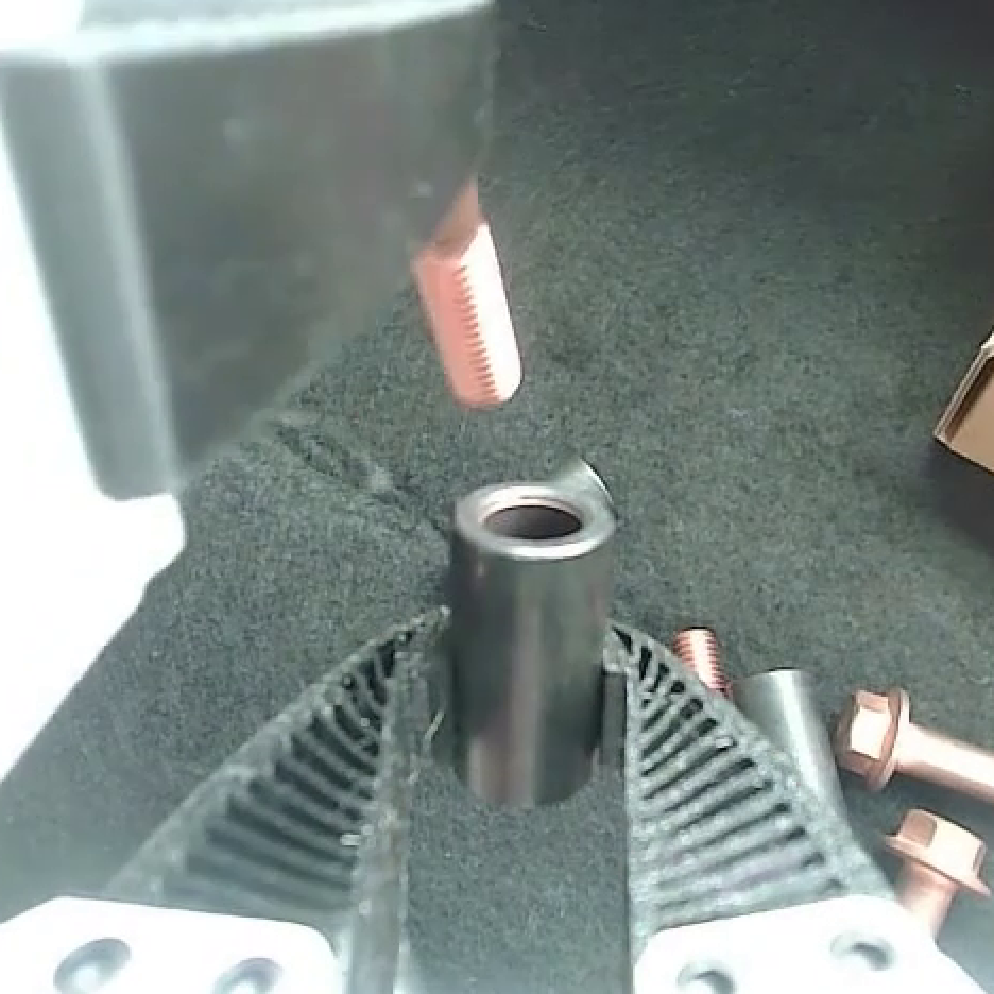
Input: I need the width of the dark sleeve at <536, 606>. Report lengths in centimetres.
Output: 1.9 cm
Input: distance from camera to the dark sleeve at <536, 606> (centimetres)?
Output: 10.8 cm
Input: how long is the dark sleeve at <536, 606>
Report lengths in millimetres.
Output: 40 mm
